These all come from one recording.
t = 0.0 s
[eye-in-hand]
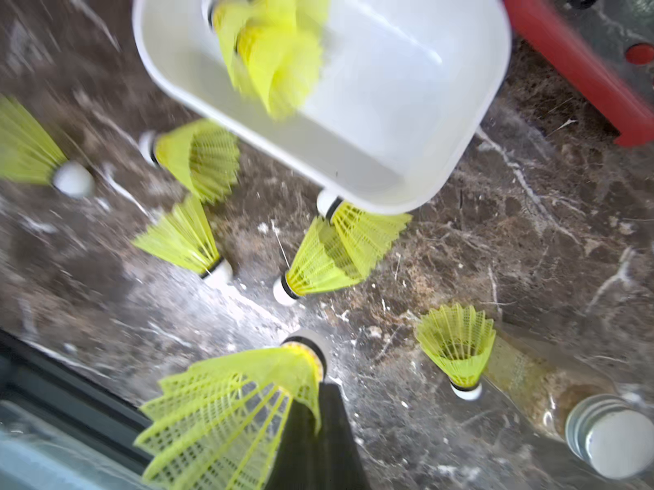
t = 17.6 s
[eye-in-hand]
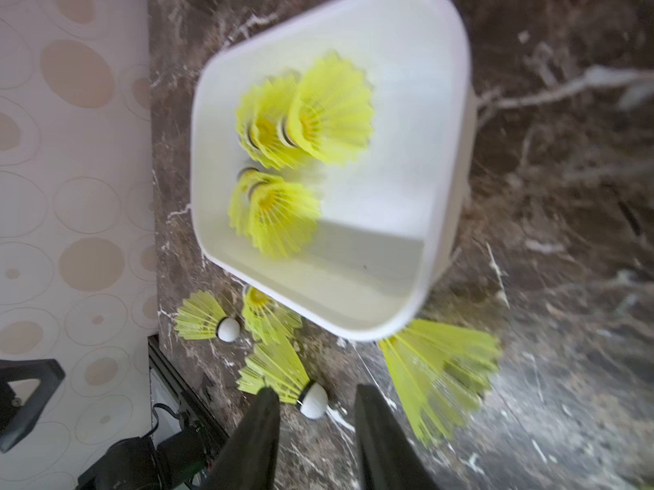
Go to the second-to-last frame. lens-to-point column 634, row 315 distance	0.282 metres
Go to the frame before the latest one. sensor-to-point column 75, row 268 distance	0.263 metres
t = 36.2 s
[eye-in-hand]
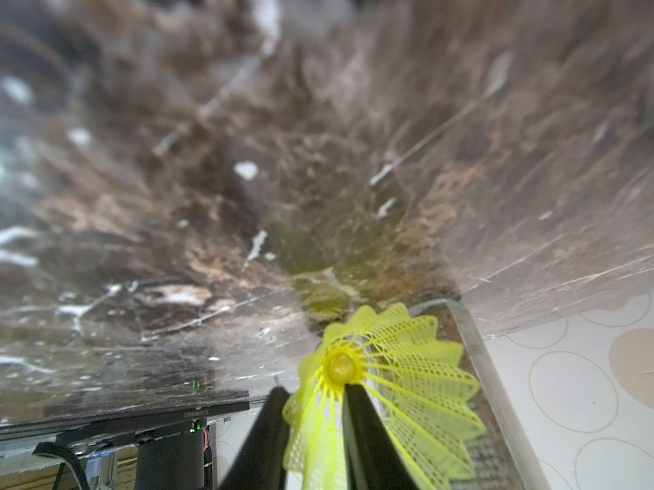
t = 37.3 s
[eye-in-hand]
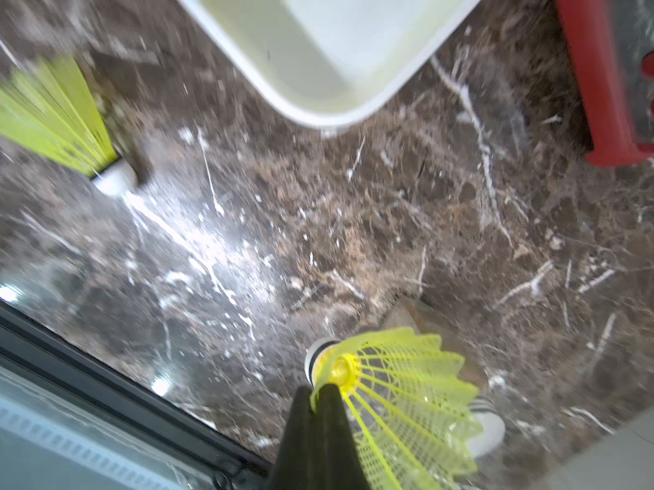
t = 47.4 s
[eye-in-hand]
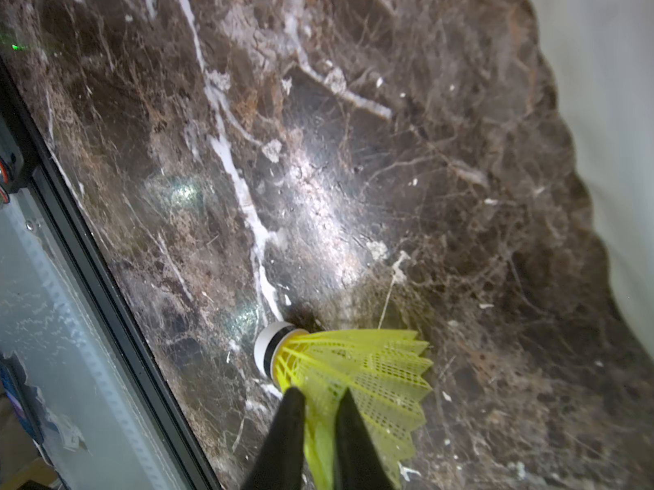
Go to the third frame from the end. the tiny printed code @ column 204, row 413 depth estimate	0.295 metres
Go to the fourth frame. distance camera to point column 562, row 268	0.288 metres
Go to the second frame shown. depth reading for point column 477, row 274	0.167 metres
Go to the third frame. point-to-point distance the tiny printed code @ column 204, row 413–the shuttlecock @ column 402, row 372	0.281 metres
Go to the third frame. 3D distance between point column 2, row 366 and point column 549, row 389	0.605 metres
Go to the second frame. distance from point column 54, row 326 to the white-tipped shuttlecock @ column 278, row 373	0.558 metres
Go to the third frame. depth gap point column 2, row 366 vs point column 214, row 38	0.053 metres
